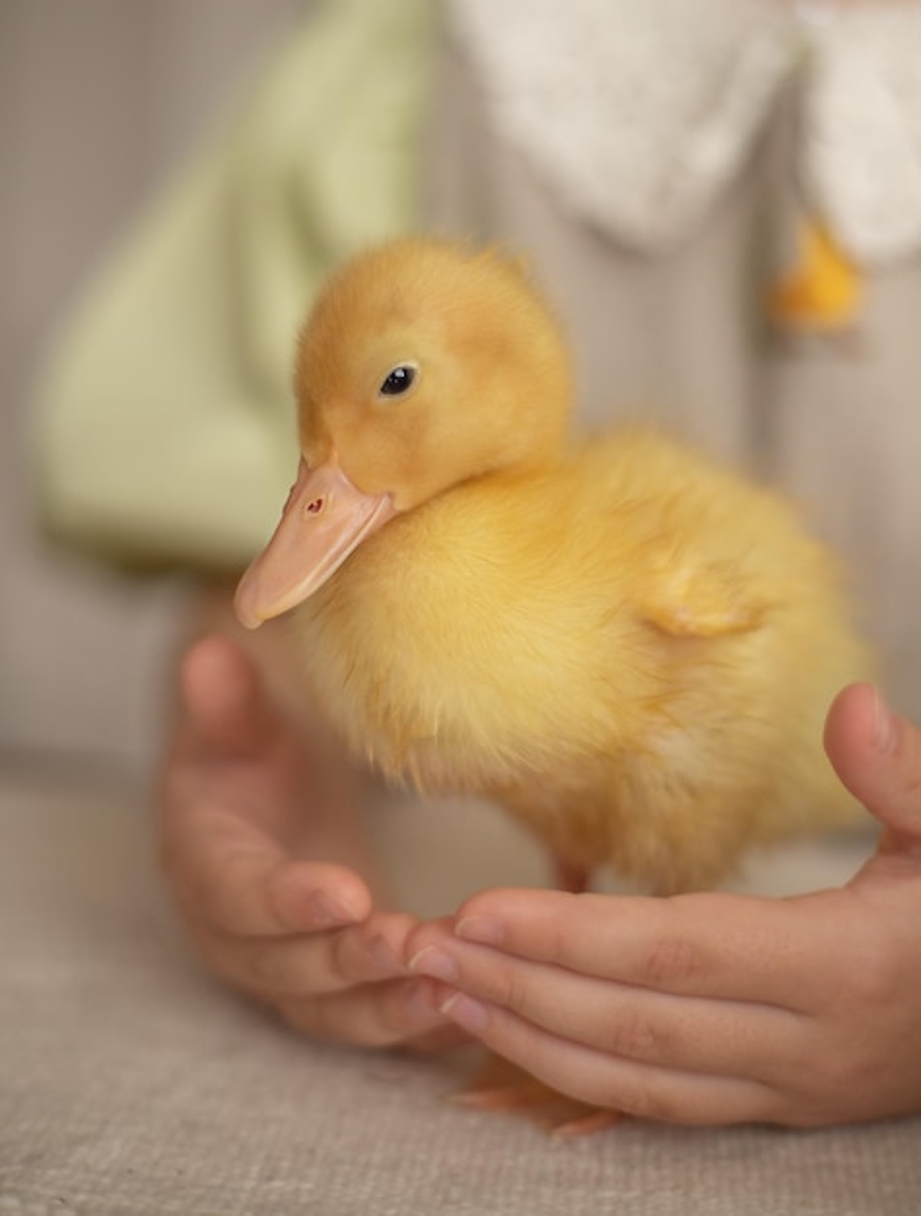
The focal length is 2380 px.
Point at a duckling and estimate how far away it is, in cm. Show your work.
Pixel: (545, 587)
Edge pixels: (306, 331), (778, 838)
Size in the image = √((778 − 306)² + (838 − 331)²) = 693 px
Actual size ≈ 10.5 cm
Depth = focal length × actual size ÷ size in the image = 2380 × 10.5 ÷ 693 = 36.1 cm
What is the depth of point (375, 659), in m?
0.355
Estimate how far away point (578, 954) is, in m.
0.351
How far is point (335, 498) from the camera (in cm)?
35.5
